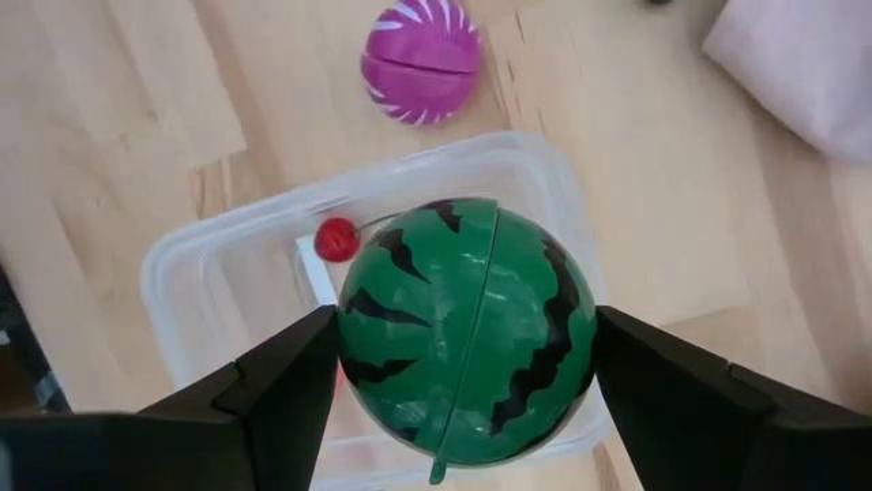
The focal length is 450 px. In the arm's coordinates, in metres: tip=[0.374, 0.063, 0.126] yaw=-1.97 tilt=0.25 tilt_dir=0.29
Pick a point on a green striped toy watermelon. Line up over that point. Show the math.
Green striped toy watermelon: at (468, 325)
Going straight down, the gripper lands at: (474, 324)
Offset right in the picture: about 0.000 m
Offset up in the picture: about 0.008 m
Picture right, in the arm's axes = (cos(yaw), sin(yaw)) = (cos(-1.97), sin(-1.97)) = (-0.389, -0.921)
Picture up, in the arm's axes = (-sin(yaw), cos(yaw)) = (0.921, -0.389)
Move = offset right * picture right + offset up * picture up = 0.000 * (-0.389, -0.921) + 0.008 * (0.921, -0.389) = (0.007, -0.003) m
Target = tip + move = (0.374, 0.063) + (0.007, -0.003) = (0.381, 0.060) m
Distance to move = sqrt(0.007^2 + (-0.003)^2) = 0.008 m
Lined up to begin with (within 0.02 m)? 0.008 < 0.02, so yes
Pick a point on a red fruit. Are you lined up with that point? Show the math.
Red fruit: at (337, 237)
Going straight down, the gripper lands at: (474, 324)
Offset right in the picture: about -0.078 m
Offset up in the picture: about 0.003 m
Picture right, in the arm's axes = (cos(yaw), sin(yaw)) = (cos(-1.97), sin(-1.97)) = (-0.389, -0.921)
Picture up, in the arm's axes = (-sin(yaw), cos(yaw)) = (0.921, -0.389)
Move = offset right * picture right + offset up * picture up = -0.078 * (-0.389, -0.921) + 0.003 * (0.921, -0.389) = (0.033, 0.071) m
Target = tip + move = (0.374, 0.063) + (0.033, 0.071) = (0.407, 0.134) m
Distance to move = sqrt(0.033^2 + 0.071^2) = 0.078 m
Lined up (within 0.02 m)? 0.078 >= 0.02, so no
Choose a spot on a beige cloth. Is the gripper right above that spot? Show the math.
Beige cloth: at (792, 45)
Going straight down, the gripper lands at: (474, 324)
Offset right in the picture: about 0.127 m
Offset up in the picture: about 0.090 m
Picture right, in the arm's axes = (cos(yaw), sin(yaw)) = (cos(-1.97), sin(-1.97)) = (-0.389, -0.921)
Picture up, in the arm's axes = (-sin(yaw), cos(yaw)) = (0.921, -0.389)
Move = offset right * picture right + offset up * picture up = 0.127 * (-0.389, -0.921) + 0.090 * (0.921, -0.389) = (0.033, -0.152) m
Target = tip + move = (0.374, 0.063) + (0.033, -0.152) = (0.407, -0.089) m
Distance to move = sqrt(0.033^2 + (-0.152)^2) = 0.156 m
Lined up (within 0.02 m)? 0.156 >= 0.02, so no
